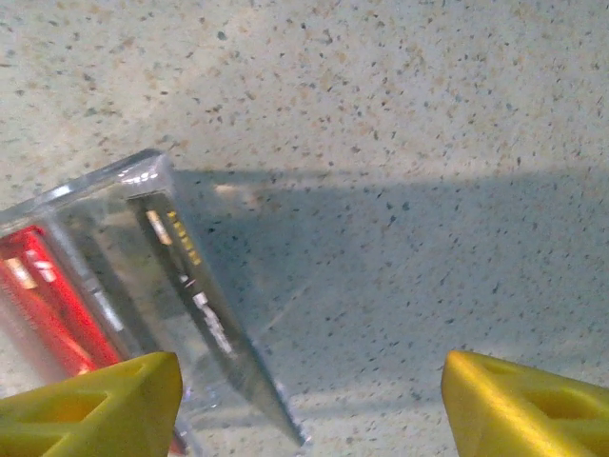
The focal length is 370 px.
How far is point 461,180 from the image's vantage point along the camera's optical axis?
0.614ft

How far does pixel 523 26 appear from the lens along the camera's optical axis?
0.587 ft

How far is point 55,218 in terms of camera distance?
0.095 m

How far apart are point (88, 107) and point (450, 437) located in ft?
0.832

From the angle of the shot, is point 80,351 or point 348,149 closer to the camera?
point 80,351

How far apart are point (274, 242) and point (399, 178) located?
0.066 meters

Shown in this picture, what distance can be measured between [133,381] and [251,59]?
0.125 meters

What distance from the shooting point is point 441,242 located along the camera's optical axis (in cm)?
19.1

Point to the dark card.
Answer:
(201,305)

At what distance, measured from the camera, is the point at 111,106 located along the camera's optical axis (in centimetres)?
13.8

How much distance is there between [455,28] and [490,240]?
107mm

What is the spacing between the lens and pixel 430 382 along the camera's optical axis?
0.685ft

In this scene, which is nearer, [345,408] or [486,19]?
[486,19]

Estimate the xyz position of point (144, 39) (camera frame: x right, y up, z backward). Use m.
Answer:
(-0.060, 0.072, -0.137)

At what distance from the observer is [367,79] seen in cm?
16.3

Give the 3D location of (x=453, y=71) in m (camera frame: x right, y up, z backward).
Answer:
(0.069, 0.075, -0.174)

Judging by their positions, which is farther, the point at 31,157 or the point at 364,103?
the point at 364,103

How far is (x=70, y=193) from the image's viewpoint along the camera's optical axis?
0.307 feet
